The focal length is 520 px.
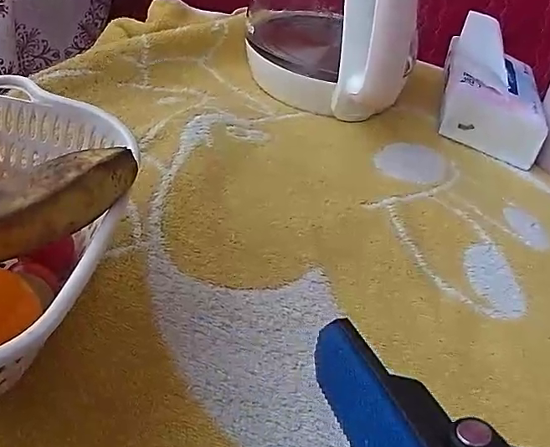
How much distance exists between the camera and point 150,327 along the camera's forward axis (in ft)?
0.731

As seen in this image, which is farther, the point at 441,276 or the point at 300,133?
the point at 300,133

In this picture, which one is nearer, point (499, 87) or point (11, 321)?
point (11, 321)

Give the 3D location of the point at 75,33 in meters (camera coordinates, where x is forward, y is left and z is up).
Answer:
(0.718, 0.300, 0.299)

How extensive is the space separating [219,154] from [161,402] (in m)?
0.172

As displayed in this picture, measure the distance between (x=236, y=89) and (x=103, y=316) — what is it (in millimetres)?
259

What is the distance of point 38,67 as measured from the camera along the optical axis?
70.7cm

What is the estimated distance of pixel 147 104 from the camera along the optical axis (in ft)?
1.215

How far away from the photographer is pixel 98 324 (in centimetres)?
21.6

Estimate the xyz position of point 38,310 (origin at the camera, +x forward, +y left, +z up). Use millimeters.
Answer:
(148, 73, -29)

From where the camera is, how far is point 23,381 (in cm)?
18.5

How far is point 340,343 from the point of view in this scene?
11.1 centimetres

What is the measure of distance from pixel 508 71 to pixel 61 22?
623mm

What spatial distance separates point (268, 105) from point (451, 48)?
19.4 cm

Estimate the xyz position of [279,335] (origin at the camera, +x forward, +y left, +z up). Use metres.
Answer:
(0.237, -0.003, -0.051)

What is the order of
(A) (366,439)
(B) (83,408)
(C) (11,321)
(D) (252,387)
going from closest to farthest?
(A) (366,439) < (C) (11,321) < (B) (83,408) < (D) (252,387)

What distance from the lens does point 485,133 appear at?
0.398 m

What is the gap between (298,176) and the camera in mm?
327

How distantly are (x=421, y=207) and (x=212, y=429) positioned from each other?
0.194 meters

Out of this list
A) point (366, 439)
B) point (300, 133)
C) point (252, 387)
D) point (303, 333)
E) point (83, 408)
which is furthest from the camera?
point (300, 133)

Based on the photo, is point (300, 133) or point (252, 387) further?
point (300, 133)

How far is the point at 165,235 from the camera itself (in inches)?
10.36
